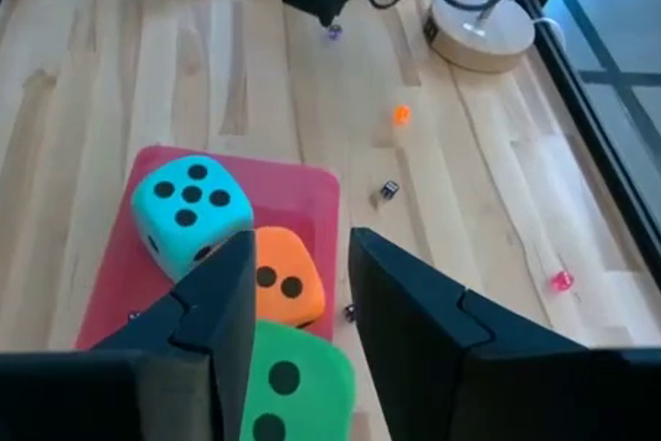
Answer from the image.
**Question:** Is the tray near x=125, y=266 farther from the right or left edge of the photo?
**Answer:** right

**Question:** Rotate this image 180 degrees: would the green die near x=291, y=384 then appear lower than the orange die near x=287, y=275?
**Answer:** no

